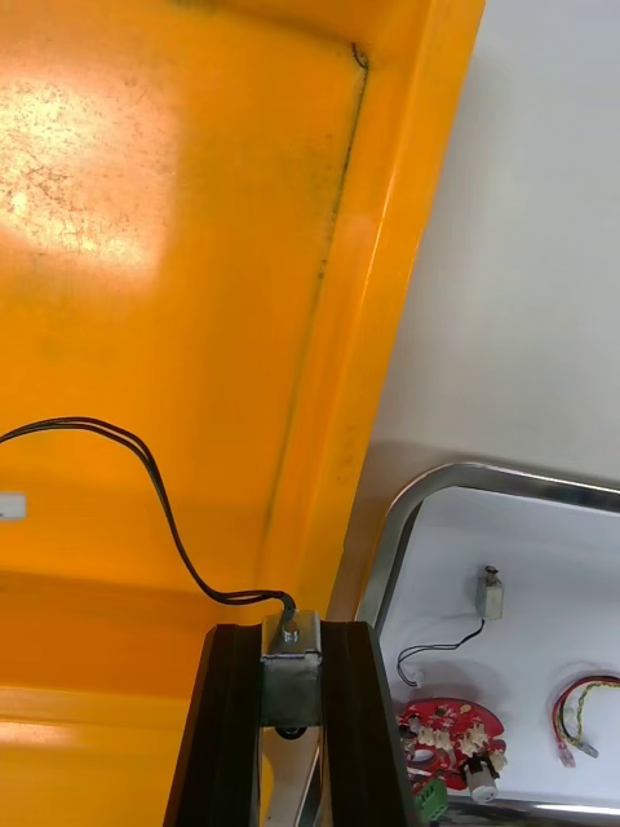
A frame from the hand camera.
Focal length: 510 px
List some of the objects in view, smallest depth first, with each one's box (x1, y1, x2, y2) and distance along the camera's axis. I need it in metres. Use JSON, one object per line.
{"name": "orange plastic bin", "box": [0, 0, 483, 827], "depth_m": 0.222}
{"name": "metal tray", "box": [356, 461, 620, 827], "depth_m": 0.237}
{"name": "red circuit board", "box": [397, 698, 506, 790], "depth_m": 0.288}
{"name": "green terminal block", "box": [415, 778, 448, 826], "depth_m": 0.305}
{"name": "colorful wire harness", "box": [552, 675, 620, 768], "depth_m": 0.319}

